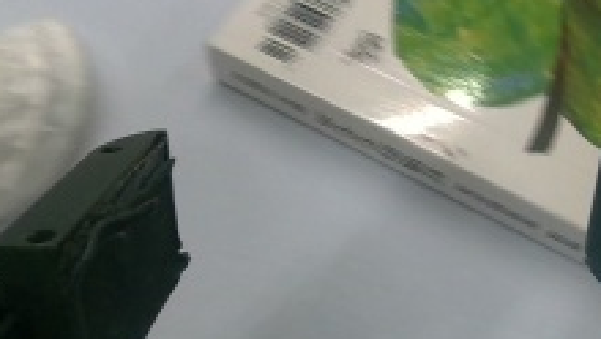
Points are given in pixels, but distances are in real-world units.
The direct distance between point (572, 250) and point (320, 151) works out to seventy-three millimetres.
The direct distance between point (274, 25) and point (269, 236) works out to sixty millimetres.
The direct distance between point (468, 168) and point (208, 332) works out to seventy-seven millimetres.
In this image, the depth of point (269, 236) is roughly one hundred fifty-eight millimetres.
The camera is separated from point (572, 250) by one hundred forty-nine millimetres.
Measured from the camera, point (468, 168) is one hundred fifty millimetres away.
The camera sees point (320, 151) at a depth of one hundred sixty-nine millimetres.
Point (274, 25) appears at a camera distance of one hundred seventy-two millimetres.
